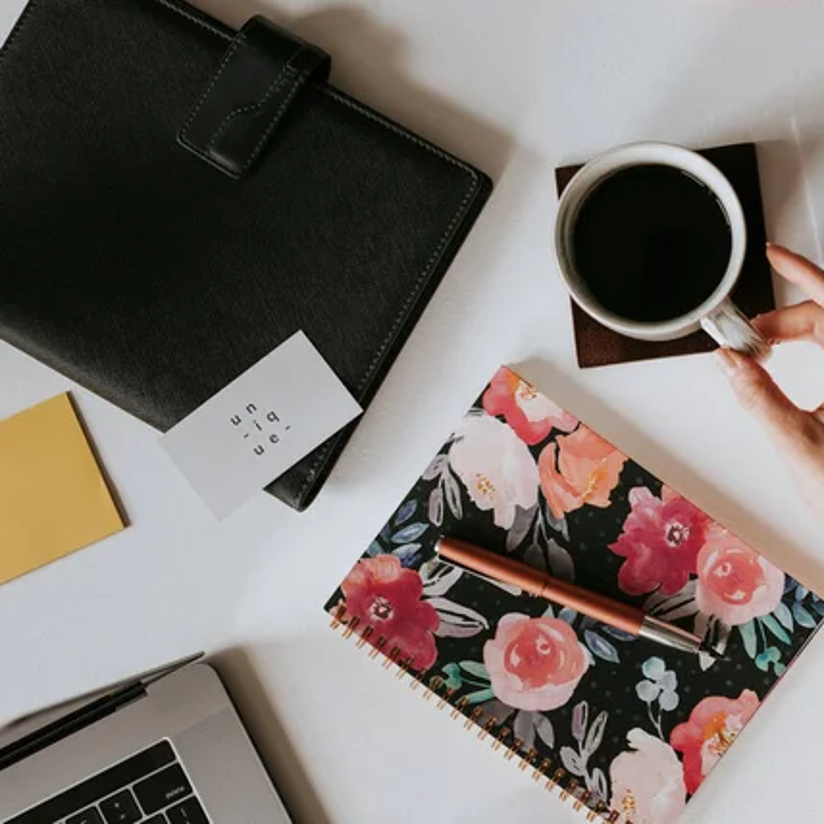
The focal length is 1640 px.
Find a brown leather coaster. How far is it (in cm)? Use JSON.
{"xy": [744, 293], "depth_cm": 78.9}
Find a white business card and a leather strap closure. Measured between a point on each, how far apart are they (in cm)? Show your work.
White business card: pixel (260, 424), depth ≈ 80.5 cm
Leather strap closure: pixel (251, 95), depth ≈ 78.1 cm
Difference across the image ≈ 15.7 cm
Depth difference = 80.5 - 78.1 = 2.4 cm
Total distance = √(difference across the image² + depth difference²) = √(15.7² + 2.4²) = 15.9 cm
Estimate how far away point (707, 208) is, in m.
0.75
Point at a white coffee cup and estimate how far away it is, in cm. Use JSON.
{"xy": [719, 299], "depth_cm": 72.6}
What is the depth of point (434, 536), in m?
0.82
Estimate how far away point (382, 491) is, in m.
0.83
